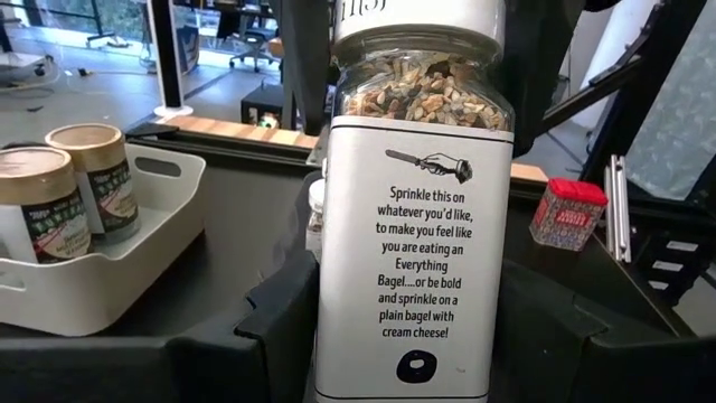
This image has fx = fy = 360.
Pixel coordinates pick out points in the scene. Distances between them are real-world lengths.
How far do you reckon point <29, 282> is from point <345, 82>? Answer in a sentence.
As the crow flies, point <29, 282> to point <345, 82> is 285 mm.
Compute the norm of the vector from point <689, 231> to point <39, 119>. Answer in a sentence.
Point <39, 119> lies at a distance from point <689, 231> of about 3404 mm.
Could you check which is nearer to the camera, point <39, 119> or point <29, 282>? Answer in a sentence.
Of point <39, 119> and point <29, 282>, the lower depth value goes to point <29, 282>.
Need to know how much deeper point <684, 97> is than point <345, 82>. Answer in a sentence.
The depth gap between point <345, 82> and the farther point <684, 97> is 2033 mm.
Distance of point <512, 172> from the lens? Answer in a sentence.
The camera is separated from point <512, 172> by 673 mm.
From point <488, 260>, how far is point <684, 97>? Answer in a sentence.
From point <488, 260> to point <684, 97> it is 2849 mm.
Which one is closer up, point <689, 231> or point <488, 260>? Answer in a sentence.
Between point <689, 231> and point <488, 260>, the one that comes first in depth is point <488, 260>.
